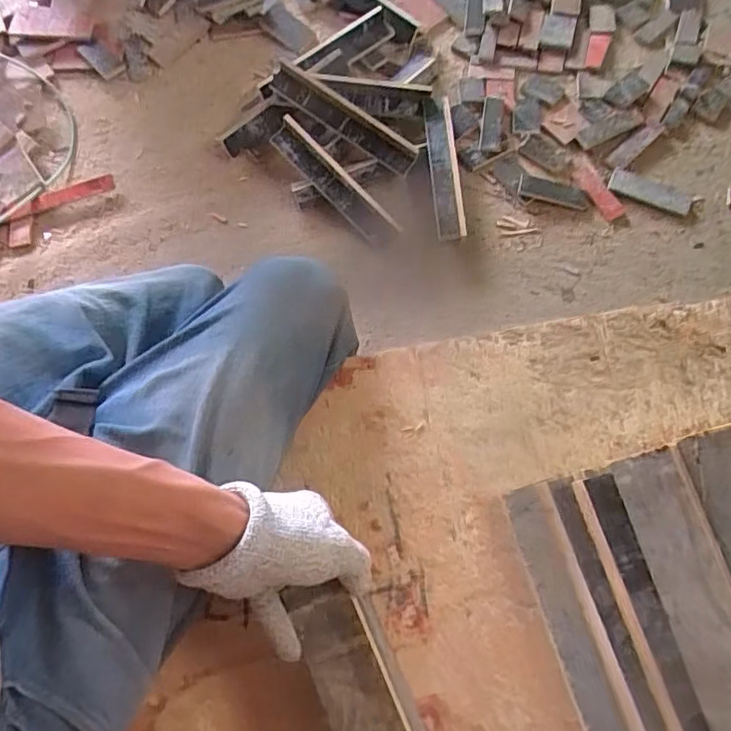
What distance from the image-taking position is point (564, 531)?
0.439m

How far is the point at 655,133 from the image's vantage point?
1.292m

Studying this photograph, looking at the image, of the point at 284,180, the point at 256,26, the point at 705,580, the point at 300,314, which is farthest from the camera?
the point at 256,26

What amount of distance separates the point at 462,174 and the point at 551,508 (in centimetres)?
104.2

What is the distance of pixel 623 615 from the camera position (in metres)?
0.397

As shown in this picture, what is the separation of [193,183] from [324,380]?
3.560ft

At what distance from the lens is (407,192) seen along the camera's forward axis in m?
1.313

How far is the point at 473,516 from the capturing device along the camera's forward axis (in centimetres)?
47.3

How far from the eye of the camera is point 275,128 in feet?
4.553

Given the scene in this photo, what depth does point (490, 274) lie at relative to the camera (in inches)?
48.98

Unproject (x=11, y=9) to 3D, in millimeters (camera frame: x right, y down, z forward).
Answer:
(-1043, -1049, 1658)

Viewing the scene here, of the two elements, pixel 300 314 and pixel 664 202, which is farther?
pixel 664 202

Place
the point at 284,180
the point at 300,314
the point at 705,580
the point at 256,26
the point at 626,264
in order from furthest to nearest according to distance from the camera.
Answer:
the point at 256,26, the point at 284,180, the point at 626,264, the point at 300,314, the point at 705,580

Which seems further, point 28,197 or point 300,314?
point 28,197

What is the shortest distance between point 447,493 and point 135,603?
0.254m

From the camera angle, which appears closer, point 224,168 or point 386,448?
point 386,448

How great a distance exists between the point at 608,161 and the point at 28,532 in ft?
4.413

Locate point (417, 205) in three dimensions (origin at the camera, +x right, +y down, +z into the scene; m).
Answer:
(0.121, -0.368, 1.297)

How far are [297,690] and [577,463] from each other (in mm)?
291

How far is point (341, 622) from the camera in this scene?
1.312 ft

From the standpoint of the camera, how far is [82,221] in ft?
4.704

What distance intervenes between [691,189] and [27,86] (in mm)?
1716

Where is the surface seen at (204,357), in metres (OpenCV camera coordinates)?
(-0.132, -0.006, 0.460)
